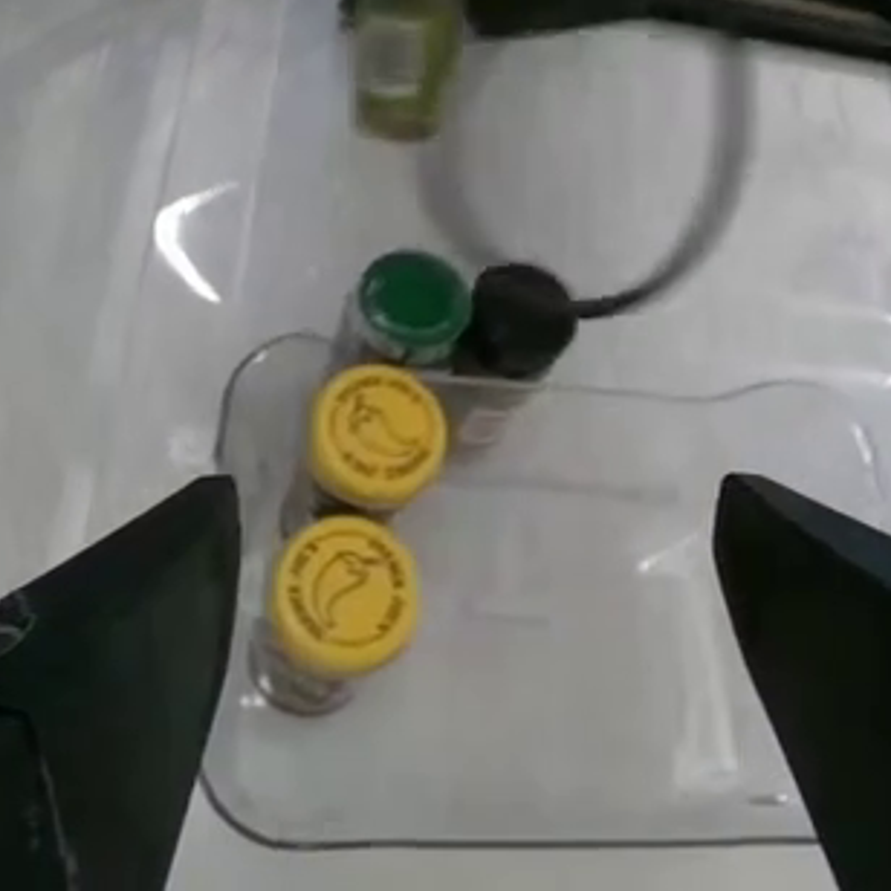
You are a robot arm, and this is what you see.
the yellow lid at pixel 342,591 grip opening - 2 in
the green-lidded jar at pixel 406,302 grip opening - 2 in
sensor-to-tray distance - 16 in
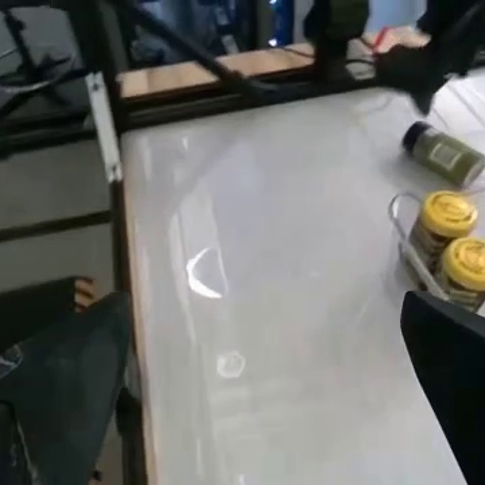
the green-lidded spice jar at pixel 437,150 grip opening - 2 in
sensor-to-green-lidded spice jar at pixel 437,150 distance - 23 in
